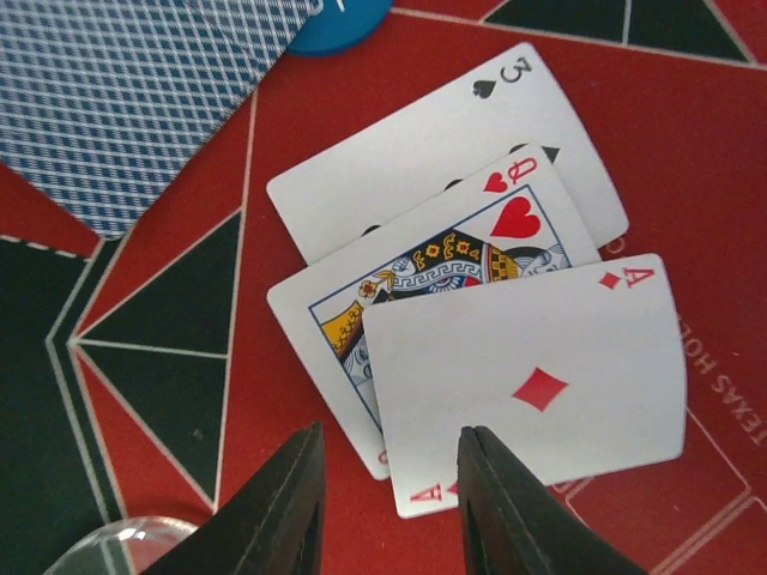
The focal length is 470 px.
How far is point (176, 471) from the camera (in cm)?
12.8
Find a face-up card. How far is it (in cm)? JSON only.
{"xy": [481, 232], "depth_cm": 12.8}
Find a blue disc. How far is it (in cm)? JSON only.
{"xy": [344, 23], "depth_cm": 12.6}
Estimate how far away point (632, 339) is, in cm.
13.1
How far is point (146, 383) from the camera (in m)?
0.13
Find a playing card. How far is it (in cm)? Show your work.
Pixel: (563, 359)
Endpoints: (380, 413), (683, 356)
Apparent size = √((683 - 380)² + (413 - 356)²) = 308 px
True size ≈ 8.8 cm
Distance from the camera = focal length × true size / apparent size = 470 × 8.8 / 308 = 13.4 cm
